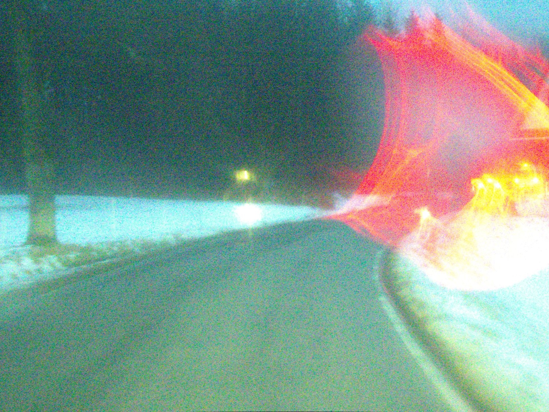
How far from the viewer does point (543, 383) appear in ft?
31.5

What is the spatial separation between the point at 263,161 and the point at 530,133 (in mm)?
36491

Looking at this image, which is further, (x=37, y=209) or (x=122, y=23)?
(x=122, y=23)

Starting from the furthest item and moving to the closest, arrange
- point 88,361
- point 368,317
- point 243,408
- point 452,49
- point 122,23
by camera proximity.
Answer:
point 122,23 > point 368,317 > point 88,361 > point 452,49 > point 243,408

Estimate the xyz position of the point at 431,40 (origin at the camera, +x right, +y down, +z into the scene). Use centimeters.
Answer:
(136, -142, 1013)

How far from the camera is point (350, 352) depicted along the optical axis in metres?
11.1

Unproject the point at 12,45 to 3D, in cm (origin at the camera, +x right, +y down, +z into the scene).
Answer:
(-655, -398, 2942)

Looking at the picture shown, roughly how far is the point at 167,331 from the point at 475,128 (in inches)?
175

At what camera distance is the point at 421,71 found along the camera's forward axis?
10208mm

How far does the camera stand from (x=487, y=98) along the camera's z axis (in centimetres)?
996

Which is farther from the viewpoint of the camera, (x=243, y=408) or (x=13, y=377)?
(x=13, y=377)

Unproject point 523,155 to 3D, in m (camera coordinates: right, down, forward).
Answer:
(2.58, -0.52, 12.21)

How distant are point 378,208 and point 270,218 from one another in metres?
36.1

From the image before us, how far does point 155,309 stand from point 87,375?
509 centimetres

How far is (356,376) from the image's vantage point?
32.3 ft

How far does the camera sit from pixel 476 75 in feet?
32.9

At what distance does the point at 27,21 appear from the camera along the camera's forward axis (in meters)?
29.2

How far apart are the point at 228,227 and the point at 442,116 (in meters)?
36.1

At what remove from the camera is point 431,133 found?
1010 cm

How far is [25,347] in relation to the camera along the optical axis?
11.8 meters

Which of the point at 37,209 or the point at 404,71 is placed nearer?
the point at 404,71

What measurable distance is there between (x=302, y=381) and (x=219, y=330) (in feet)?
10.6

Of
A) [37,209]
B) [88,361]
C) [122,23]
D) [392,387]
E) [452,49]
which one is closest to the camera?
[392,387]
